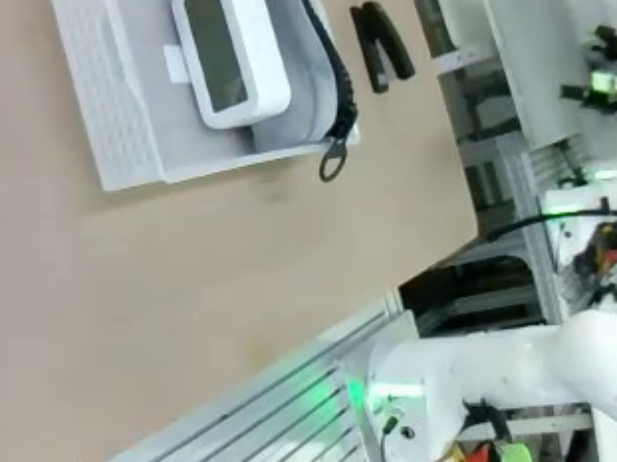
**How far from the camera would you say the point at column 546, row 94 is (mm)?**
That's 2107 mm.

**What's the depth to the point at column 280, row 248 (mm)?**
Depth: 698 mm.

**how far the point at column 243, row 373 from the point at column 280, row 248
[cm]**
I get 13.6 cm.

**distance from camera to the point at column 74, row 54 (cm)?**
It's about 51.7 cm away.

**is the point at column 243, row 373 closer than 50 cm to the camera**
No.

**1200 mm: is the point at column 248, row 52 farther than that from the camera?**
No.

